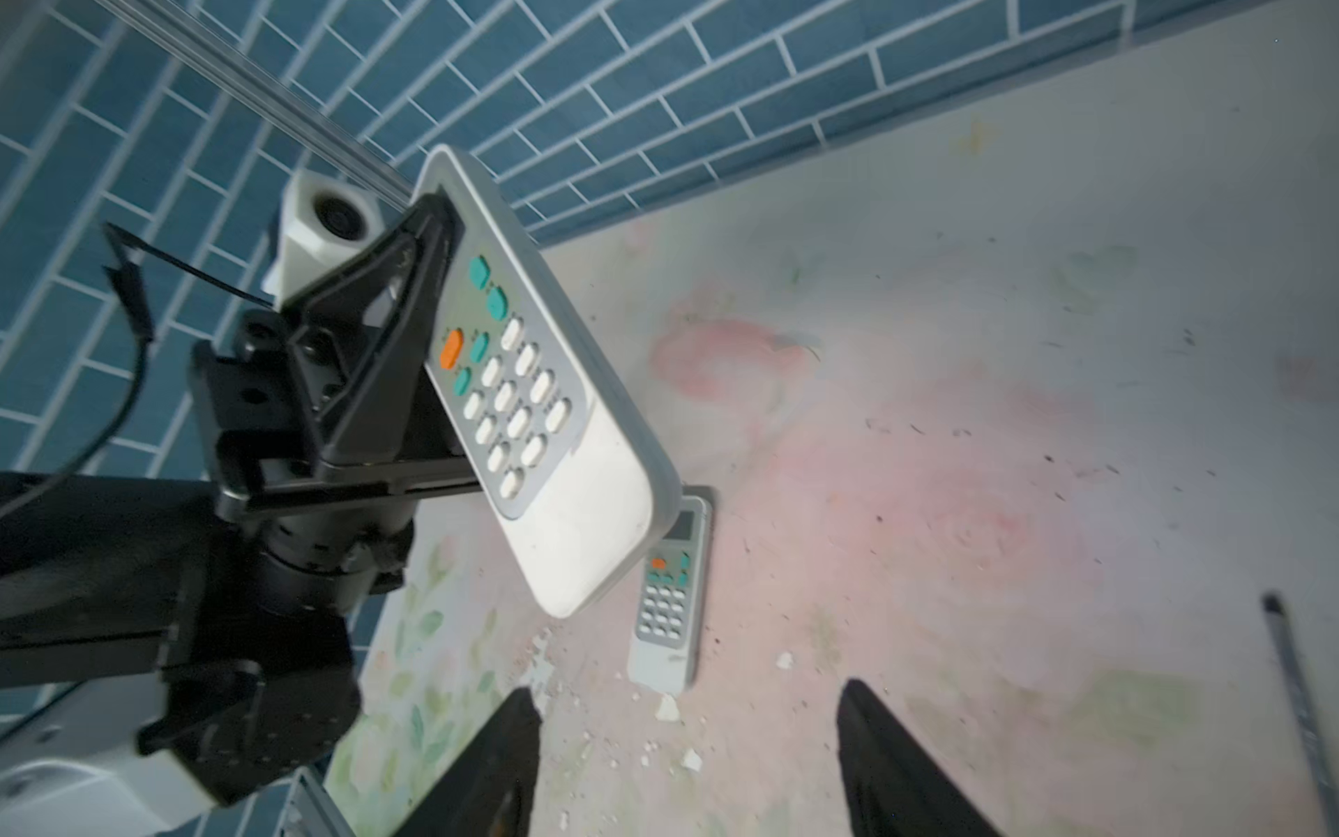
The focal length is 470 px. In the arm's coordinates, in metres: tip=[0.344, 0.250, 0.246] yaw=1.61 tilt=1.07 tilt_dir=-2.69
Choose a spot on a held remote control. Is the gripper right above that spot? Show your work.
Held remote control: pixel (551, 434)
Where the gripper would land: (927, 697)
Offset right in the image ≈ -0.027 m
Offset up in the image ≈ 0.058 m
Image right, in the arm's axes = (cos(yaw), sin(yaw)) = (cos(1.61), sin(1.61)) = (-0.039, 0.999)
Image up, in the arm's axes = (-sin(yaw), cos(yaw)) = (-0.999, -0.039)
Move = offset right × image right + offset up × image up = -0.027 × (-0.039, 0.999) + 0.058 × (-0.999, -0.039) = (-0.057, -0.029) m
Goal = tip + move = (0.344, 0.250) + (-0.057, -0.029) = (0.287, 0.221) m
Length of the move = √((-0.057)² + (-0.029)²) = 0.064 m
Lined up (within 0.02 m)? 0.064 ≥ 0.02, so no
